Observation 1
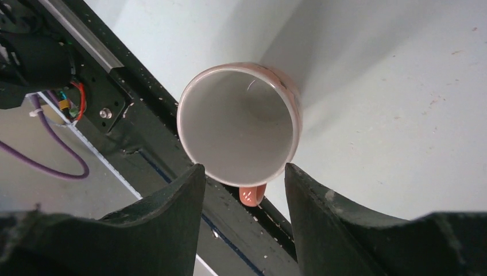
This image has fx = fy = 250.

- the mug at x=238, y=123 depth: 23.0 cm
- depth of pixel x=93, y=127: 33.6 cm
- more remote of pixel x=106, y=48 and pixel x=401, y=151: Pixel x=106, y=48
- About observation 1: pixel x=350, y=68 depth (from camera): 21.6 cm
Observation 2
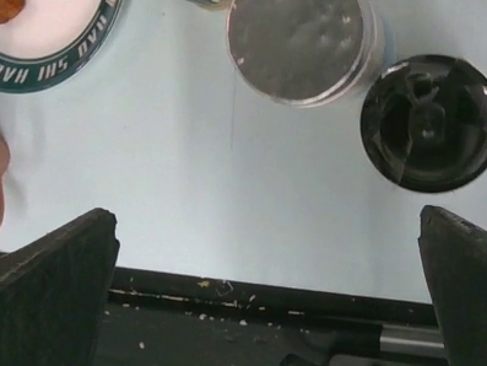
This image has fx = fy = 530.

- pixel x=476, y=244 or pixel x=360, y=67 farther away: Pixel x=360, y=67
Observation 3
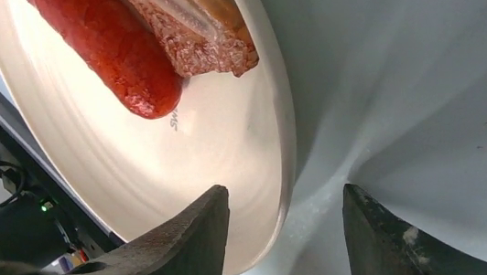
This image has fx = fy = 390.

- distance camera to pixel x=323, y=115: 14.0 cm
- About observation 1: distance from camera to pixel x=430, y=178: 22.6 cm
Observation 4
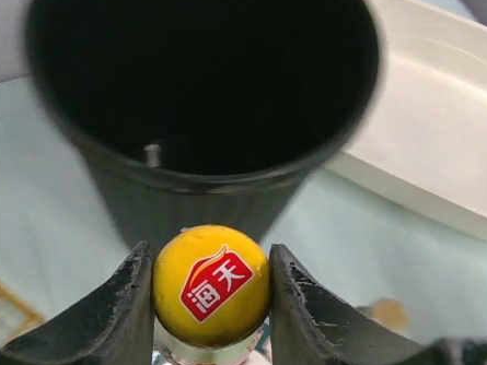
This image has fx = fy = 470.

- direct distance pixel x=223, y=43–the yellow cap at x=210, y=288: 35.7 cm
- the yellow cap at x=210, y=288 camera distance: 12.2 cm
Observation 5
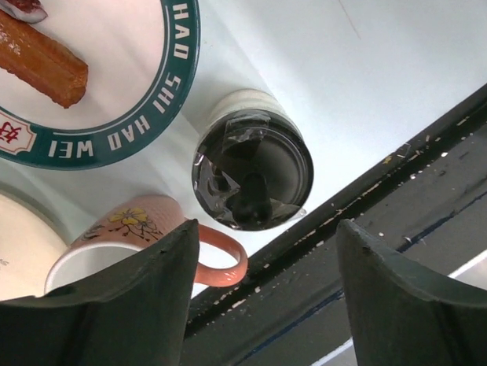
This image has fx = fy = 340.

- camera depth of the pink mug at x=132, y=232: 20.4 cm
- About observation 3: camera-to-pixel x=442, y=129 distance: 11.3 cm
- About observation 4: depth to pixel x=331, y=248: 54.5 cm
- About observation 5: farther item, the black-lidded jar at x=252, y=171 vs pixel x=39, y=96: Pixel x=39, y=96
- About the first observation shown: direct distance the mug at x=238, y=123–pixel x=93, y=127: 22.8 cm
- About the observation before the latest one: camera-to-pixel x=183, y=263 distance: 12.3 cm
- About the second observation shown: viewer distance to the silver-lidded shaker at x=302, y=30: 19.9 cm
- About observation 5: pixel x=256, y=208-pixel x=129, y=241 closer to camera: Pixel x=256, y=208
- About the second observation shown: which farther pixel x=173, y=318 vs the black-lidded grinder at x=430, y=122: Pixel x=173, y=318
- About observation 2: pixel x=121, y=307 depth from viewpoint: 43.2 cm
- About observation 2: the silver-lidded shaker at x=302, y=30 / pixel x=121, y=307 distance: 30.6 cm
